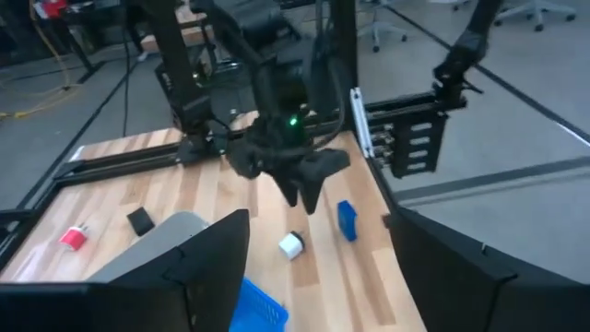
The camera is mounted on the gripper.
gripper advance to level with the blue-and-white plug block - 0.308 m
side shift to align with the blue-and-white plug block - right by 0.065 m
